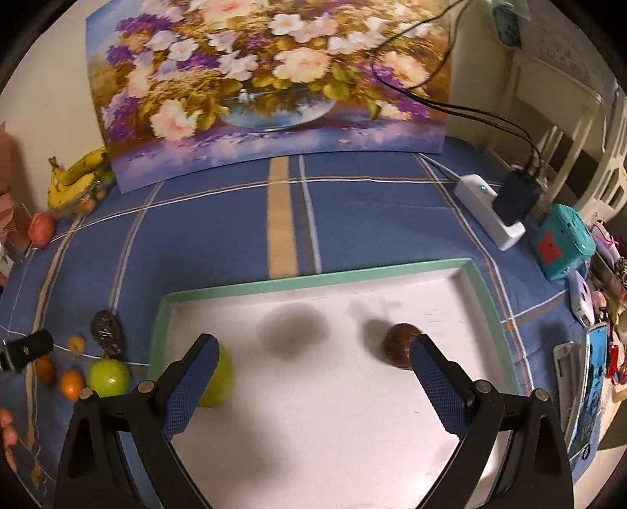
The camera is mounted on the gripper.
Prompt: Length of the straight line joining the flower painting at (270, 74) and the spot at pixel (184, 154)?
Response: Going straight from the flower painting at (270, 74) to the spot at pixel (184, 154) covers 7.2 inches.

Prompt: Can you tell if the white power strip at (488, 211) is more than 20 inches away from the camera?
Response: No

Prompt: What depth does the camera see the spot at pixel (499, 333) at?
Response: The camera depth at the spot at pixel (499, 333) is 6.3 inches.

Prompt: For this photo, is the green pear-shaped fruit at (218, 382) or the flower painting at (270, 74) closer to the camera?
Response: Of the green pear-shaped fruit at (218, 382) and the flower painting at (270, 74), the camera is closer to the green pear-shaped fruit.

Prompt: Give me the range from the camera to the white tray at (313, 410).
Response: The white tray at (313, 410) has a depth from the camera of 6.4 inches.

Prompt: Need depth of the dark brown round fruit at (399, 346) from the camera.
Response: The estimated depth of the dark brown round fruit at (399, 346) from the camera is 6.4 inches.

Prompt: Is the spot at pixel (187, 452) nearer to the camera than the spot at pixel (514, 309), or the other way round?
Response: Measured from the camera, the closer of the spot at pixel (514, 309) and the spot at pixel (187, 452) is the spot at pixel (187, 452).

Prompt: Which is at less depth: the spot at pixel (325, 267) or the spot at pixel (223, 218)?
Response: Of the spot at pixel (325, 267) and the spot at pixel (223, 218), the camera is closer to the spot at pixel (325, 267).

